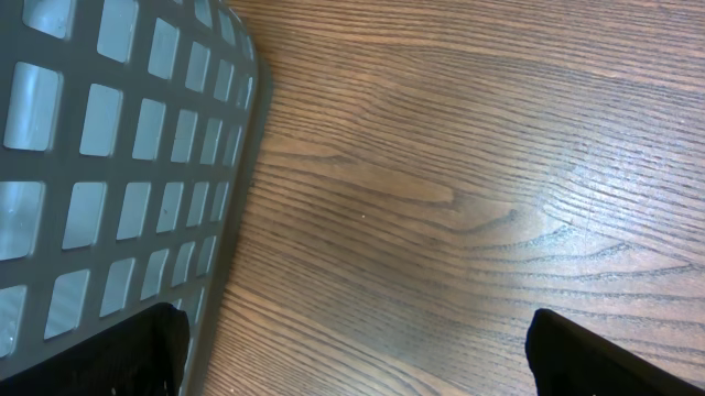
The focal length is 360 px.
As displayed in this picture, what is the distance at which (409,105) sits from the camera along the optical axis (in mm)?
241

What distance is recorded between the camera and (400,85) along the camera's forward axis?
0.795ft

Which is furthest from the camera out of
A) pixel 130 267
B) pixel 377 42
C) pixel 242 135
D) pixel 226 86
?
pixel 377 42

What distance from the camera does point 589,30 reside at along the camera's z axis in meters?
0.21

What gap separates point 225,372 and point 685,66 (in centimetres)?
36.9

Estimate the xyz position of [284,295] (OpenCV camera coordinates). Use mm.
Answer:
(-52, 73, 270)

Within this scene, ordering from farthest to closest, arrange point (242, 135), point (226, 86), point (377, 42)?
point (377, 42) → point (242, 135) → point (226, 86)

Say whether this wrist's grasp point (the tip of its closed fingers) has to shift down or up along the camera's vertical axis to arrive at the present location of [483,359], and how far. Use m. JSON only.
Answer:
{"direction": "down", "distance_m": 0.070}

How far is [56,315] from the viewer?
134 mm

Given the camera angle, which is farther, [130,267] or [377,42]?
[377,42]

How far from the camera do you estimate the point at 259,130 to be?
0.883 ft

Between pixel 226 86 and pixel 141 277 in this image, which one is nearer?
pixel 141 277

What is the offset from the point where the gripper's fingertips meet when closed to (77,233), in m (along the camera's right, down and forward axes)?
(-0.103, -0.021, 0.038)

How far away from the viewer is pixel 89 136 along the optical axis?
0.415ft

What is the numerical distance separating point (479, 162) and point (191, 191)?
17.3cm

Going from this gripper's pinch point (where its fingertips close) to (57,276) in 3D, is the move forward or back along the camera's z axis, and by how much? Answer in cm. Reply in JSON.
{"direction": "forward", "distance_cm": 3.5}

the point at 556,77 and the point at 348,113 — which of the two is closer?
the point at 556,77

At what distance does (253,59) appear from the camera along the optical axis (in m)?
0.22

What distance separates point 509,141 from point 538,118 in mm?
21

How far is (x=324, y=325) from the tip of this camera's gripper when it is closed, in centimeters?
17.7

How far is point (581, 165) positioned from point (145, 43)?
0.761 feet

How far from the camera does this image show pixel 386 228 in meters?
0.25

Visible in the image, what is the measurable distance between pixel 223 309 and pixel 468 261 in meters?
0.19

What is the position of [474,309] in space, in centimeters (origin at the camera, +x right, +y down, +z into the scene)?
(7.8, 7.2, 23.0)

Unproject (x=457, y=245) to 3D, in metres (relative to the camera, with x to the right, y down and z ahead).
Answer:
(0.068, 0.031, 0.233)

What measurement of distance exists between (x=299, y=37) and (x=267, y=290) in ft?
0.63

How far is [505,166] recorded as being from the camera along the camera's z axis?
0.734 feet
